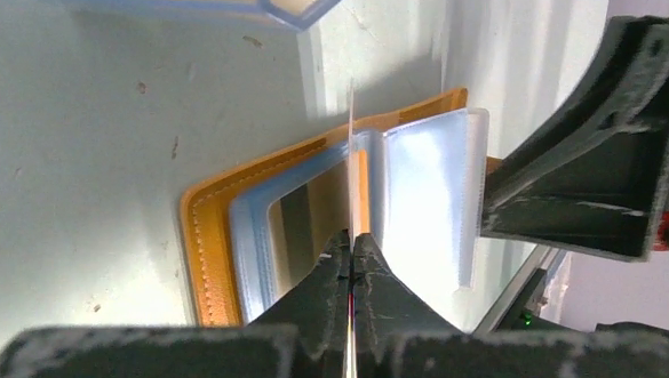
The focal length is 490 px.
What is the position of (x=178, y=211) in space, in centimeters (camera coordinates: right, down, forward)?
(-4.1, 0.6, 13.2)

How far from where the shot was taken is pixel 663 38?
185 mm

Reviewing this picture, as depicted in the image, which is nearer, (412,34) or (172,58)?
(172,58)

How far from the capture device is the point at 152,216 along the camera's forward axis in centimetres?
12.6

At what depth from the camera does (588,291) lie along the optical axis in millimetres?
726

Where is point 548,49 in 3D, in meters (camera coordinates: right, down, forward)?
(0.173, -0.113, 0.388)

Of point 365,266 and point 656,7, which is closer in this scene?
point 365,266

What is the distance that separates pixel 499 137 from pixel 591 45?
27.4cm

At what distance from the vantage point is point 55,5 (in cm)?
9.7

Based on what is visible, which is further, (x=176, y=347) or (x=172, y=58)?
(x=172, y=58)

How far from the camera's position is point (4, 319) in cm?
10.2

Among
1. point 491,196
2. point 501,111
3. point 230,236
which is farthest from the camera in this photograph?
point 501,111

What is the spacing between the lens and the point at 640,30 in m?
0.213

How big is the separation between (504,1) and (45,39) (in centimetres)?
26.6

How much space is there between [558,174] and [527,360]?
0.205 meters

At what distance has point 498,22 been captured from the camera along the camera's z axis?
11.44 inches

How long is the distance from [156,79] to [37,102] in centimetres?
2.7

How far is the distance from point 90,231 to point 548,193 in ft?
0.620

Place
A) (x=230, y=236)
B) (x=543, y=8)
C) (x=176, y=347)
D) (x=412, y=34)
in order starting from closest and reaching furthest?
(x=176, y=347) → (x=230, y=236) → (x=412, y=34) → (x=543, y=8)

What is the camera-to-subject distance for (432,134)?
0.660 ft

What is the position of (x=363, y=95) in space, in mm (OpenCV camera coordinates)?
(11, -36, 190)

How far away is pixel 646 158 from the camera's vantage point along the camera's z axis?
0.657 feet

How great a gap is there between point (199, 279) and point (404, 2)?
13.5 cm
